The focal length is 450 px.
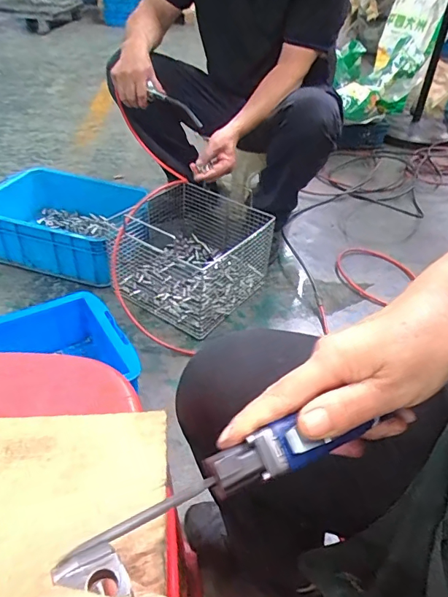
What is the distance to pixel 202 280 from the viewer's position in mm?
1195

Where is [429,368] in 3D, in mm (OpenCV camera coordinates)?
(111, 38, 240)

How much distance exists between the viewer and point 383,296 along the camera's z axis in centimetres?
120.1

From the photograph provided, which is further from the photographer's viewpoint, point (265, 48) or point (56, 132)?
point (56, 132)

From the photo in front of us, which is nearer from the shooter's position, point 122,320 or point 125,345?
point 125,345

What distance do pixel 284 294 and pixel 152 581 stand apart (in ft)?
3.346

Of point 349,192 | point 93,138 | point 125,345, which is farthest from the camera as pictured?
point 93,138

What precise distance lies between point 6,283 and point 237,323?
2.064 ft

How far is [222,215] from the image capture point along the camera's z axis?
4.145 feet

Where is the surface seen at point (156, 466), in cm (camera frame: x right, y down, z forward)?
(-3.9, 9.8, 26.1)

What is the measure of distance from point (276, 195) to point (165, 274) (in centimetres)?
35.9

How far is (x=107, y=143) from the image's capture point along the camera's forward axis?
206.8cm

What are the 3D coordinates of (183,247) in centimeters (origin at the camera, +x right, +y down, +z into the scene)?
(-12.0, -15.2, 131.8)

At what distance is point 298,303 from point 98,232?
0.658 m

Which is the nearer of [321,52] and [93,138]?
[321,52]

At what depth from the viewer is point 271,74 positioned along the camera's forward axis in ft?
3.506

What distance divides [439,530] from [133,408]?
0.764 feet

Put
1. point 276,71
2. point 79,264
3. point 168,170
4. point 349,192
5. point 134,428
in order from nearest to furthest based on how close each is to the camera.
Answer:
point 134,428 → point 276,71 → point 79,264 → point 168,170 → point 349,192

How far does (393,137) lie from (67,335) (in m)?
1.834

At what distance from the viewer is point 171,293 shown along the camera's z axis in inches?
45.68

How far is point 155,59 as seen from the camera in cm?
108.1

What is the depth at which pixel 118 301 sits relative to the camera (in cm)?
112.2

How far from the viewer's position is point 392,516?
35.4 cm
